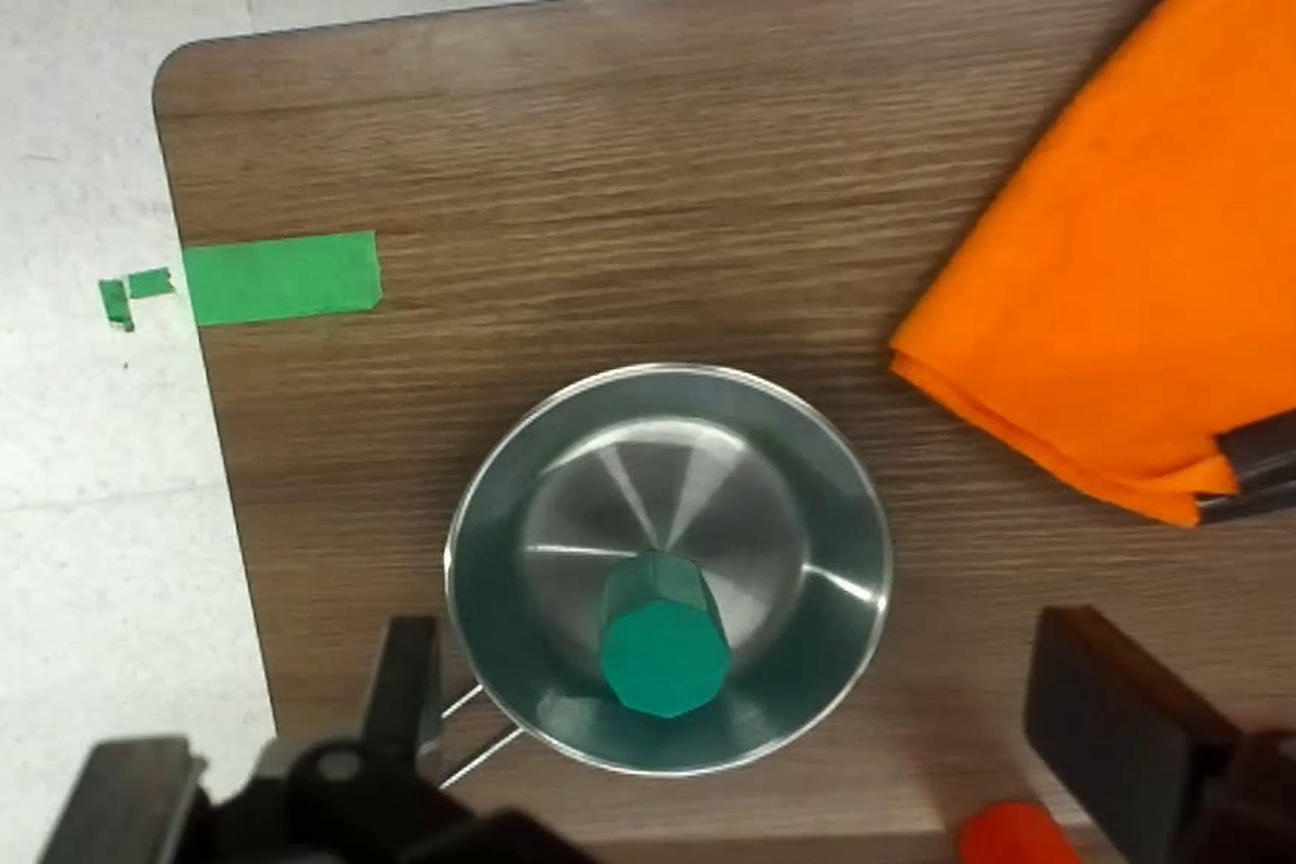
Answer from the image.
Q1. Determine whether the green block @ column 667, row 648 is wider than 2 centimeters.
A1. Yes.

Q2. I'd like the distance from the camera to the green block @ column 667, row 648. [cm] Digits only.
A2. 31.4

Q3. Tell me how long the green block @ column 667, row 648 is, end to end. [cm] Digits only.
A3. 5.2

